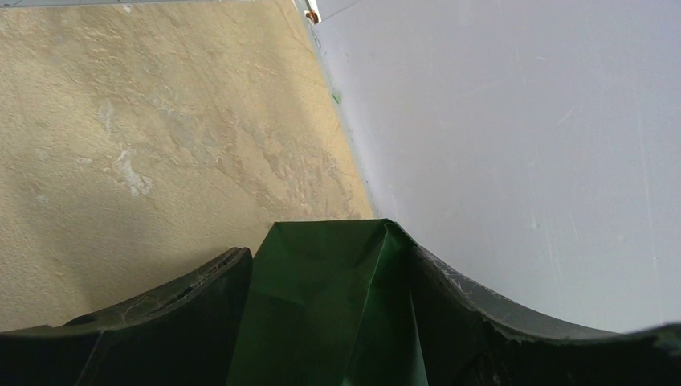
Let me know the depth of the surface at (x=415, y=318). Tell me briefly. Depth: 0.136m.
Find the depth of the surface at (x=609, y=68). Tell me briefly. Roughly 0.166m.
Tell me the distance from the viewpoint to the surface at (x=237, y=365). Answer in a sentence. I'd say 0.139m.
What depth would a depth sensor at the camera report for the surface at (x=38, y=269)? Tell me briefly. 0.115m from the camera.
